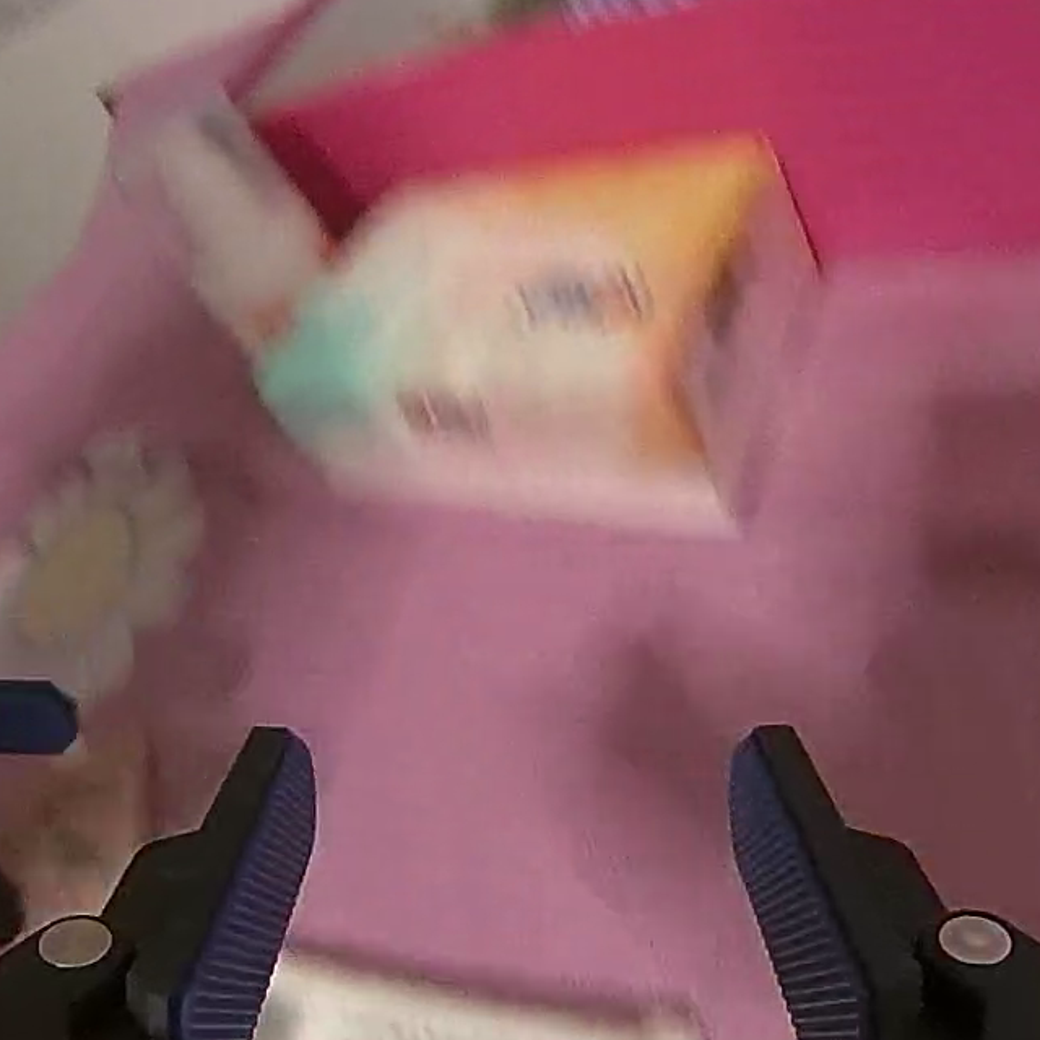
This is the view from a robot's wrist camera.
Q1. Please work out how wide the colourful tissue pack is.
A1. about 129 mm

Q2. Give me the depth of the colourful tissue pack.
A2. about 212 mm

